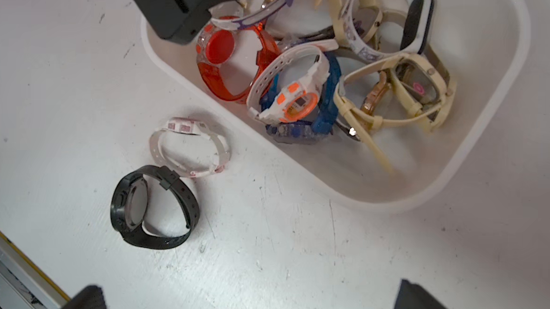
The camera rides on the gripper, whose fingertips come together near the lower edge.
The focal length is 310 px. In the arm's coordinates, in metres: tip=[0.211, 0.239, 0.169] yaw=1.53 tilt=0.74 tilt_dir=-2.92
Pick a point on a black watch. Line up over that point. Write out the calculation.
Black watch: pixel (131, 191)
Going straight down, the gripper lands at: (307, 246)
Offset right in the image ≈ -0.137 m
Offset up in the image ≈ 0.037 m
Image right, in the arm's axes = (cos(yaw), sin(yaw)) = (cos(1.53), sin(1.53)) = (0.041, 0.999)
Image up, in the arm's axes = (-sin(yaw), cos(yaw)) = (-0.999, 0.041)
Move = offset right × image right + offset up × image up = -0.137 × (0.041, 0.999) + 0.037 × (-0.999, 0.041) = (-0.043, -0.135) m
Target = tip + move = (0.211, 0.239) + (-0.043, -0.135) = (0.168, 0.104) m
Distance to move = √((-0.043)² + (-0.135)²) = 0.142 m
Already lined up (within 0.02 m)? 0.142 ≥ 0.02, so no
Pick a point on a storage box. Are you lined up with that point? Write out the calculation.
Storage box: pixel (482, 21)
Going straight down, the gripper lands at: (307, 246)
Offset right in the image ≈ 0.125 m
Offset up in the image ≈ 0.142 m
Image right, in the arm's axes = (cos(yaw), sin(yaw)) = (cos(1.53), sin(1.53)) = (0.041, 0.999)
Image up, in the arm's axes = (-sin(yaw), cos(yaw)) = (-0.999, 0.041)
Move = offset right × image right + offset up × image up = 0.125 × (0.041, 0.999) + 0.142 × (-0.999, 0.041) = (-0.137, 0.131) m
Target = tip + move = (0.211, 0.239) + (-0.137, 0.131) = (0.074, 0.370) m
Distance to move = √((-0.137)² + 0.131²) = 0.190 m
Lined up (within 0.02 m)? 0.190 ≥ 0.02, so no
